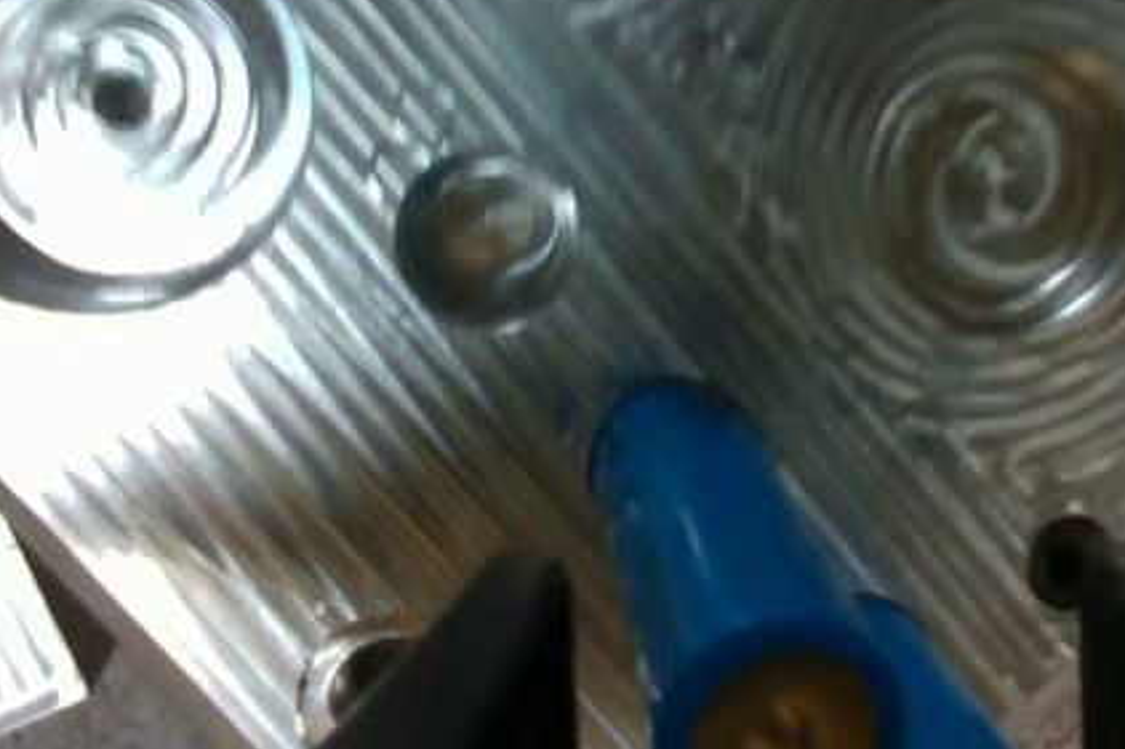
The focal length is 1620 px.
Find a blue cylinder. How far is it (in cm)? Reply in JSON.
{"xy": [769, 686], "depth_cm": 12.0}
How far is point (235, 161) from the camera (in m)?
0.16
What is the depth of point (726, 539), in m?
0.13
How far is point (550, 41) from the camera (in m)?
0.16
